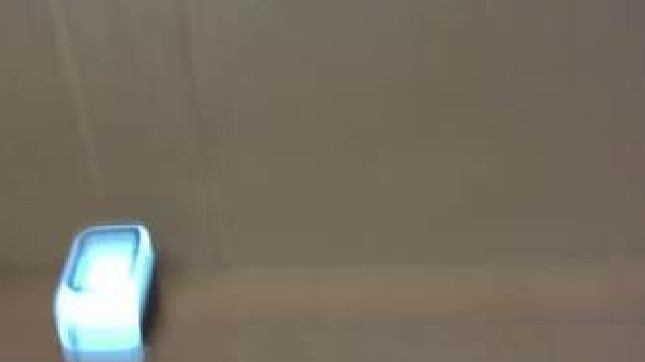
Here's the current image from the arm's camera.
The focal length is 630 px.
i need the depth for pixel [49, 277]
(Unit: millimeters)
788 mm
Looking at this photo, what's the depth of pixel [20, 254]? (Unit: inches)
30.6 in
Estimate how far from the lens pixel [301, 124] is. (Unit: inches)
26.8 in
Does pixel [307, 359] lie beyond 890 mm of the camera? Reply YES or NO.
NO
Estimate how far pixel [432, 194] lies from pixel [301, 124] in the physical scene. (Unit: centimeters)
16.2 cm
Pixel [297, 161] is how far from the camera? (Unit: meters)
0.699 m
